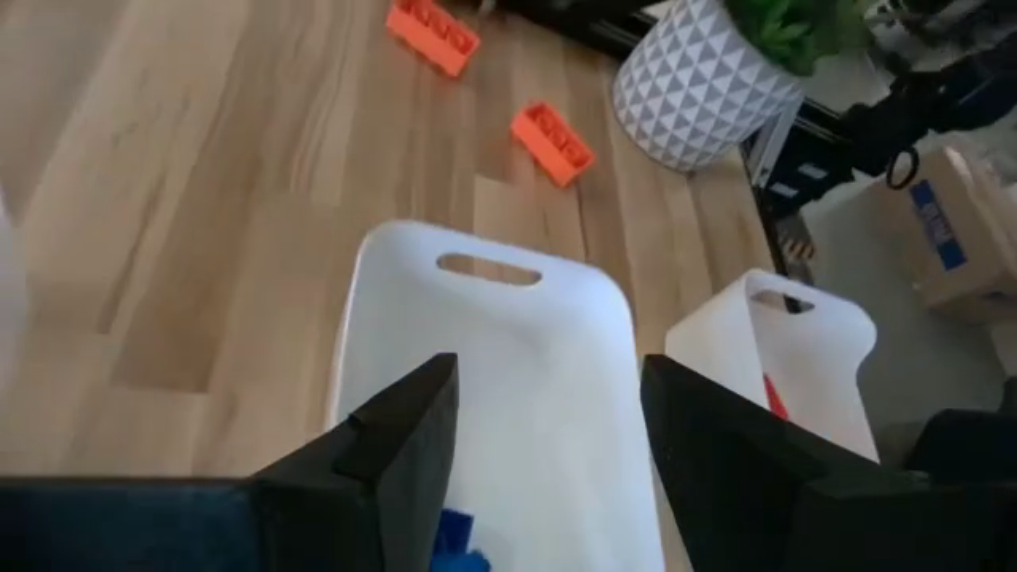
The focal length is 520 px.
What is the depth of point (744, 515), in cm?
7.1
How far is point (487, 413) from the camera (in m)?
0.29
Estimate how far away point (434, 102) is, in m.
0.38
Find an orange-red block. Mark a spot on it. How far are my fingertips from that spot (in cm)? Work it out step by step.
Where the fingertips would meet: at (560, 381), depth ≈ 11.0 cm
Orange-red block: at (542, 132), depth ≈ 38.8 cm
Forward = object depth - fingertip depth = 38.8 - 11.0 = 27.8 cm
Right of the fingertips ≈ 1.3 cm
Down from the fingertips ≈ -13.8 cm
Straight-line distance = √(forward² + right² + down²) = √(27.8² + 1.3² + (-13.8)²) = 31.1 cm
